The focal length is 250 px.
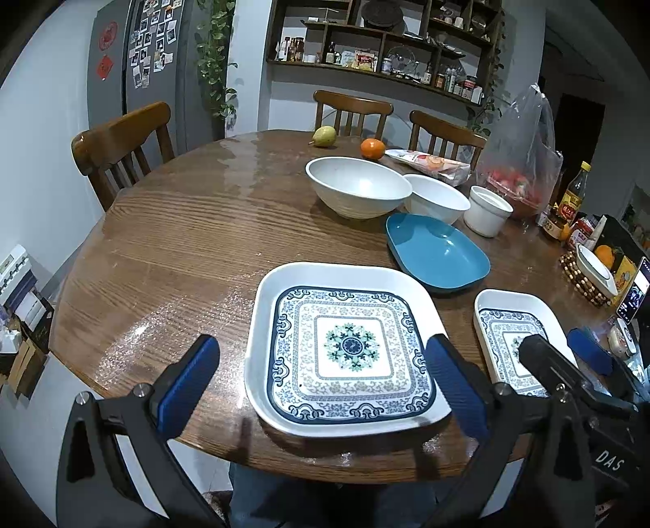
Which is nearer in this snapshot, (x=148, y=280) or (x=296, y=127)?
(x=148, y=280)

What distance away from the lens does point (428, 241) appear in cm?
30.9

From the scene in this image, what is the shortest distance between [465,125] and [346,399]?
1.689 meters

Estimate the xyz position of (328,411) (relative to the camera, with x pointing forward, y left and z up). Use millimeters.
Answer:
(136, -1, -91)

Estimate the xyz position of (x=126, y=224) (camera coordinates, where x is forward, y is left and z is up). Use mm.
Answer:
(257, 275, 57)

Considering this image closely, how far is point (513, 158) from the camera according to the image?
1.277 ft

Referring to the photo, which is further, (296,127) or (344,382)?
(296,127)

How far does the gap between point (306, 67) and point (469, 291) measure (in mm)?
1557

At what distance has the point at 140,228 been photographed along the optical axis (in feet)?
0.832

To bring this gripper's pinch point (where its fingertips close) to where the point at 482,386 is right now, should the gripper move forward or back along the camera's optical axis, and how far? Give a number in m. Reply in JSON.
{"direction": "back", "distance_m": 0.064}

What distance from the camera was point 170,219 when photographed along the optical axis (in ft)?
0.906

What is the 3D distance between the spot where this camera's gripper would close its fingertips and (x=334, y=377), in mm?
48

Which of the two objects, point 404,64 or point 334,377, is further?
point 404,64

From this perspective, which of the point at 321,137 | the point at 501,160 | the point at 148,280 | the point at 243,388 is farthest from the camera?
the point at 321,137

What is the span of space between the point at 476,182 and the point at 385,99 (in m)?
1.112

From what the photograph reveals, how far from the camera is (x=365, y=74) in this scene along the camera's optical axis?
111.3 cm

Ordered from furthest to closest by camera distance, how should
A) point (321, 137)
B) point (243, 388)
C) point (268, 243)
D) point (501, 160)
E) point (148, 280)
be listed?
point (321, 137)
point (501, 160)
point (268, 243)
point (148, 280)
point (243, 388)

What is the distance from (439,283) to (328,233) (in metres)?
0.140

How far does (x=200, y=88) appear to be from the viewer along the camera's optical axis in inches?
37.21

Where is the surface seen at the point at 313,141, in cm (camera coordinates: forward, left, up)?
(57.6, 3.3, 31.3)

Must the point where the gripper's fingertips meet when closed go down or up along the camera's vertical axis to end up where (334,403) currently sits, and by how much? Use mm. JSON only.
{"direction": "down", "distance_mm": 53}

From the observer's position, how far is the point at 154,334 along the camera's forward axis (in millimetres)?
159

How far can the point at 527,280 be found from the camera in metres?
0.287

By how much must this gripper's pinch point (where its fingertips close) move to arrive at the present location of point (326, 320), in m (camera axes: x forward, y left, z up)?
(0.064, 0.000, -0.009)

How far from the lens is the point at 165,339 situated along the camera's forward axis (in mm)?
158

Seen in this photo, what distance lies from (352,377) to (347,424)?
3.6 cm

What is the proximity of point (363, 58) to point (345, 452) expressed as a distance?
154.9 centimetres
